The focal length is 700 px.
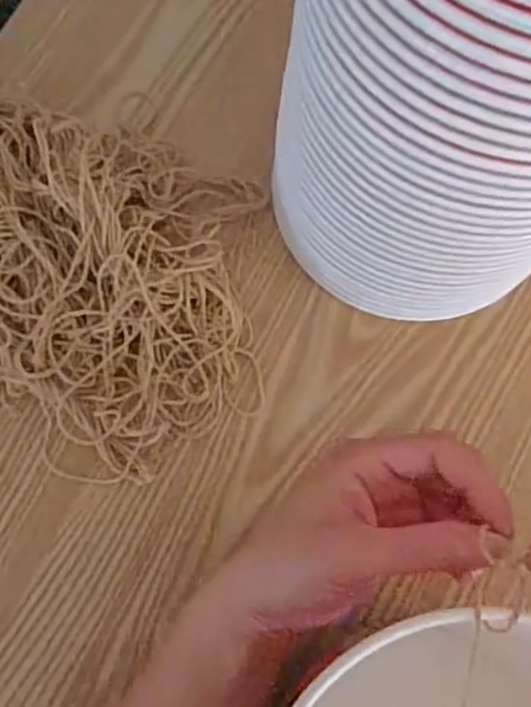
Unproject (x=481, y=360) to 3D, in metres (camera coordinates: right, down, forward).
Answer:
(0.119, 0.004, 0.397)

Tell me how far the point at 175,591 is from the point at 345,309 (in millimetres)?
180

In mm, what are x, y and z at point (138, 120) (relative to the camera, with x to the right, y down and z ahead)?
(-78, -141, 419)

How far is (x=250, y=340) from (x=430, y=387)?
0.103 metres

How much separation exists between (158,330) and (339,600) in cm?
16.6

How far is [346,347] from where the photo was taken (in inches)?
15.61

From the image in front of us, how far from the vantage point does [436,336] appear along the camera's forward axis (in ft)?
1.306

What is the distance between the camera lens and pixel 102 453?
36.3cm

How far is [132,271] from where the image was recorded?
13.99 inches

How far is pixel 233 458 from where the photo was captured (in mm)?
376

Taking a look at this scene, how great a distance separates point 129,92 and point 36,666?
0.332m

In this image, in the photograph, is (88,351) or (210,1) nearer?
(88,351)

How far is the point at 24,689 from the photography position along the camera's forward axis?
1.123 ft

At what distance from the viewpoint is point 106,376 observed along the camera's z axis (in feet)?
1.199

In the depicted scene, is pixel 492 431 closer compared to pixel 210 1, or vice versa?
pixel 492 431

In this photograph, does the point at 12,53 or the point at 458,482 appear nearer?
the point at 458,482

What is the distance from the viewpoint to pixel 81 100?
0.417m

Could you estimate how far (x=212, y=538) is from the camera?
0.366m

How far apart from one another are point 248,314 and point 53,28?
222 millimetres

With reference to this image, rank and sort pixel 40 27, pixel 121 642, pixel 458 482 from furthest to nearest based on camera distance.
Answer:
pixel 40 27 → pixel 121 642 → pixel 458 482

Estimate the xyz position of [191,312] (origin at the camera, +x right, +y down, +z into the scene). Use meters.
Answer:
(-0.040, -0.022, 0.372)

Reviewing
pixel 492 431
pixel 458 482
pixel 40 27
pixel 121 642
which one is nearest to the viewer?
pixel 458 482
